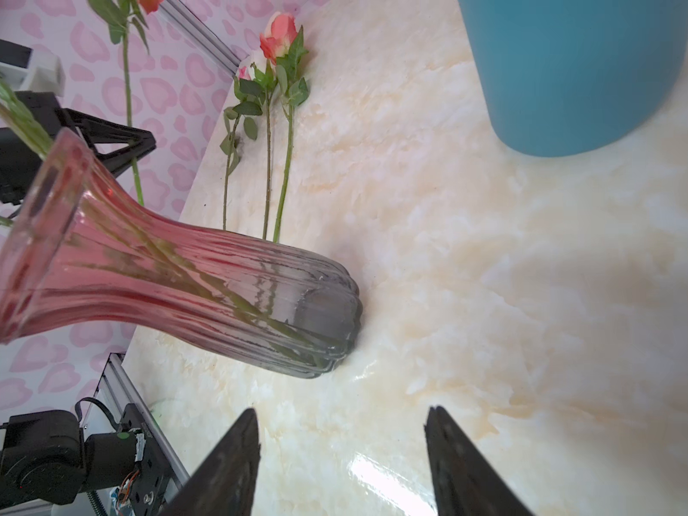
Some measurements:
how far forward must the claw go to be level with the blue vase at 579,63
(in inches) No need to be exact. 4 in ahead.
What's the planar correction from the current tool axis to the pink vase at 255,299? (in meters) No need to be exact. It's 0.05 m left and 0.02 m down in the gripper's frame.
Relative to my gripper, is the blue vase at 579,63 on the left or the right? It's right for the blue vase at 579,63.
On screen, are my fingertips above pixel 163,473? Yes.
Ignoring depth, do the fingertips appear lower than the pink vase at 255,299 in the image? Yes.
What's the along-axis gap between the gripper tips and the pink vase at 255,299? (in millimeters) That'd be 101 mm.
